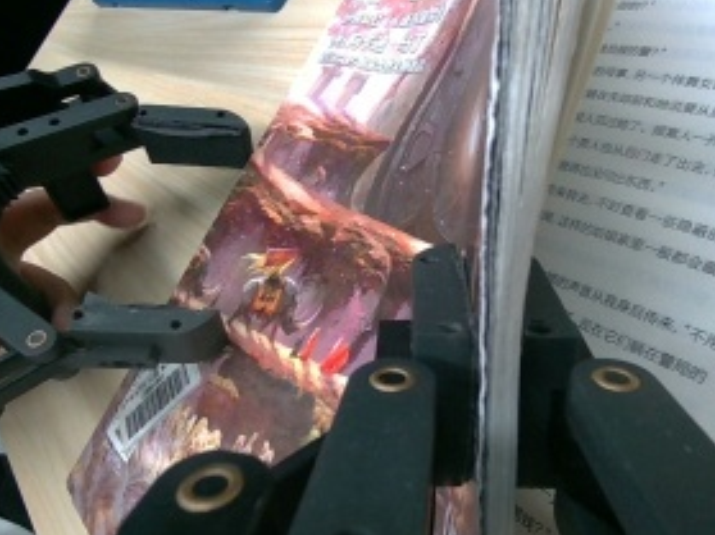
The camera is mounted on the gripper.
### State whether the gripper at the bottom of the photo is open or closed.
Closed on some pages

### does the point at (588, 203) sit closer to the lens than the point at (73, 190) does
Yes.

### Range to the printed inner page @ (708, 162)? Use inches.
The camera is 4.5 inches from the printed inner page @ (708, 162).

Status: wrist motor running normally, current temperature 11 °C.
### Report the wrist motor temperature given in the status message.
The wrist motor temperature is 11 °C.

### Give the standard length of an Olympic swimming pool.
50 metres

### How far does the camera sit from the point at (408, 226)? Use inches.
Close to 6.0 inches.

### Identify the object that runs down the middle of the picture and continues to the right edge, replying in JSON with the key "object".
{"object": "book"}

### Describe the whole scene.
An open book with a colourful illustrated cover and pages of Chinese text is held upright over a light wooden surface. Black gripper jaws are positioned around its pages in the foreground, while another black gripper and part of a person's hand are visible on the left.

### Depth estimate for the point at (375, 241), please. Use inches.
Somewhere near 6.3 inches.

